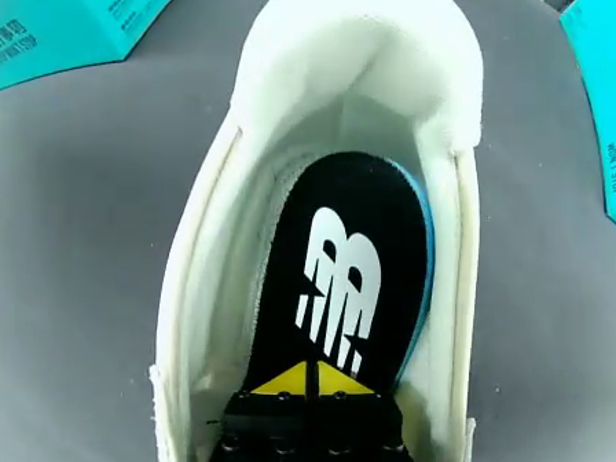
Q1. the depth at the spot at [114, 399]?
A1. 0.128m

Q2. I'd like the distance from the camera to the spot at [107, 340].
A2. 0.134m

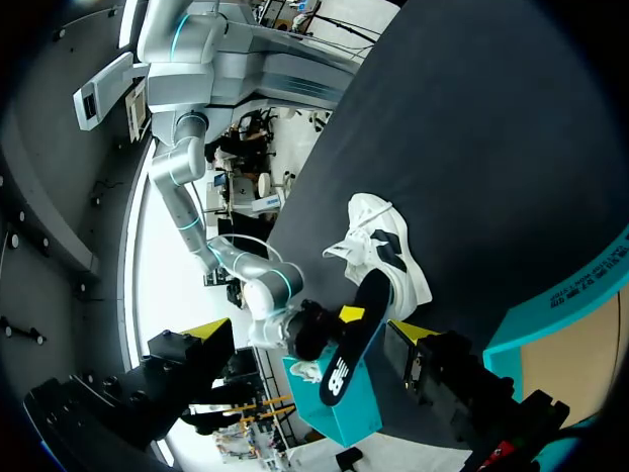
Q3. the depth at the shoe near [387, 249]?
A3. 0.373m

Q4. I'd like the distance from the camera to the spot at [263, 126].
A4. 3.512m

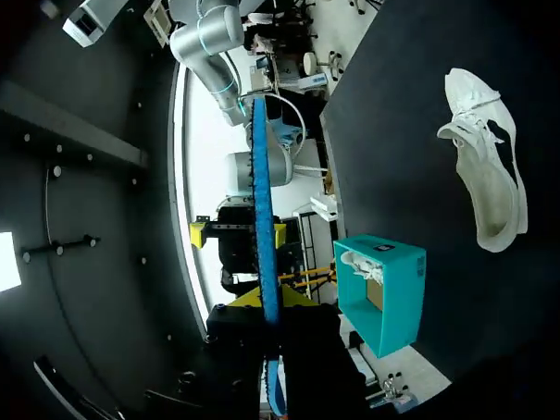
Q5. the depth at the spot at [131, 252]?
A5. 2.343m

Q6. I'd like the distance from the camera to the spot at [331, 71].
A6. 2.098m

